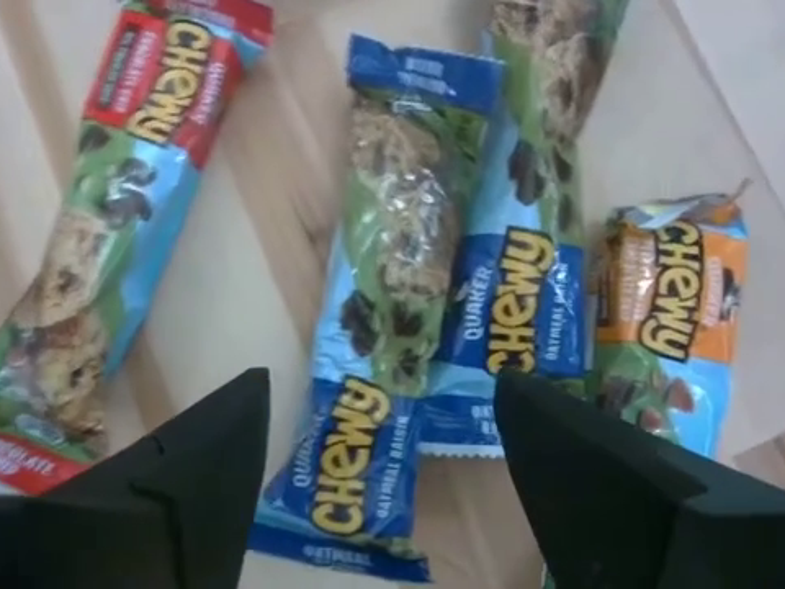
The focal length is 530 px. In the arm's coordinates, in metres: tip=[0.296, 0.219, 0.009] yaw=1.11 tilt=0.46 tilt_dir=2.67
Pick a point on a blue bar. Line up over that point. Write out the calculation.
Blue bar: pixel (391, 295)
Spot straight below the gripper: (381, 387)
Gap right in the image: about 0.002 m
Gap up in the image: about 0.020 m
Image right, in the arm's axes = (cos(yaw), sin(yaw)) = (cos(1.11), sin(1.11)) = (0.445, 0.896)
Image up, in the arm's axes = (-sin(yaw), cos(yaw)) = (-0.896, 0.445)
Move = gap right * image right + gap up * image up = 0.002 * (0.445, 0.896) + 0.020 * (-0.896, 0.445) = (-0.017, 0.011) m
New position = tip + move = (0.296, 0.219) + (-0.017, 0.011) = (0.279, 0.230) m
Length of the move = sqrt((-0.017)^2 + 0.011^2) = 0.02025 m
Lined up before the move (within 0.02 m)? 0.02025 >= 0.02, so no
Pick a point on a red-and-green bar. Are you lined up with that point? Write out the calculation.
Red-and-green bar: pixel (89, 280)
Spot straight below the gripper: (381, 387)
Gap right in the image: about -0.064 m
Gap up in the image: about 0.023 m
Image right, in the arm's axes = (cos(yaw), sin(yaw)) = (cos(1.11), sin(1.11)) = (0.445, 0.896)
Image up, in the arm's axes = (-sin(yaw), cos(yaw)) = (-0.896, 0.445)
Move = gap right * image right + gap up * image up = -0.064 * (0.445, 0.896) + 0.023 * (-0.896, 0.445) = (-0.049, -0.047) m
New position = tip + move = (0.296, 0.219) + (-0.049, -0.047) = (0.247, 0.172) m
Length of the move = sqrt((-0.049)^2 + (-0.047)^2) = 0.068 m
Lined up (within 0.02 m)? 0.068 >= 0.02, so no
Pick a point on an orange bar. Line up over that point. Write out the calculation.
Orange bar: pixel (668, 311)
Spot straight below the gripper: (381, 387)
Gap right in the image: about 0.067 m
Gap up in the image: about 0.016 m
Image right, in the arm's axes = (cos(yaw), sin(yaw)) = (cos(1.11), sin(1.11)) = (0.445, 0.896)
Image up, in the arm's axes = (-sin(yaw), cos(yaw)) = (-0.896, 0.445)
Move = gap right * image right + gap up * image up = 0.067 * (0.445, 0.896) + 0.016 * (-0.896, 0.445) = (0.015, 0.067) m
New position = tip + move = (0.296, 0.219) + (0.015, 0.067) = (0.311, 0.286) m
Length of the move = sqrt(0.015^2 + 0.067^2) = 0.069 m
Lined up before the move (within 0.02 m)? 0.069 >= 0.02, so no
